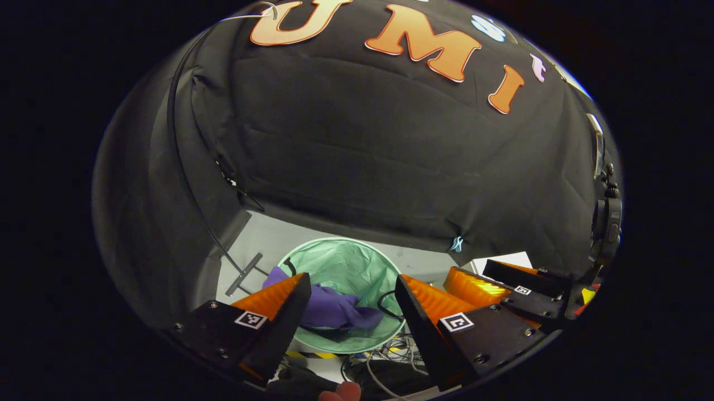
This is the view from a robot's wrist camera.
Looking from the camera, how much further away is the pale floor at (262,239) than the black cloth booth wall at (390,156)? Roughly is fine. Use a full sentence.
From the camera, the pale floor at (262,239) is more distant than the black cloth booth wall at (390,156) by 26 centimeters.

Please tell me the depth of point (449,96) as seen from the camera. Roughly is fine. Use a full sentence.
Relative to the camera, point (449,96) sits at a depth of 41 centimeters.

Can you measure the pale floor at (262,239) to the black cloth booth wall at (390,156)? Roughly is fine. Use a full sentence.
The actual distance between the pale floor at (262,239) and the black cloth booth wall at (390,156) is close to 82 centimeters.

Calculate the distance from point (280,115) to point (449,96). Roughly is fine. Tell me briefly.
The straight-line distance between point (280,115) and point (449,96) is 56 centimeters.

